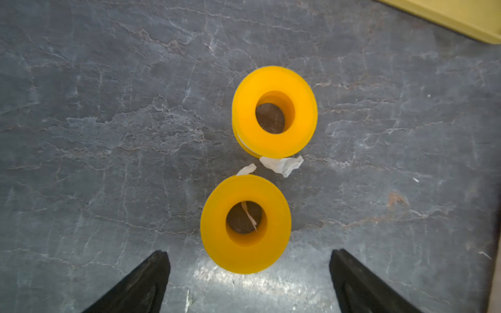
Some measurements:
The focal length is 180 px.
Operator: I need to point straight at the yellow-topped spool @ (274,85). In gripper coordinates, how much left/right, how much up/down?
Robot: Right: 0.7 inches, up: 3.0 inches
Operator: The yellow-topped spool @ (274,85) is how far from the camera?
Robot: 4.6 inches
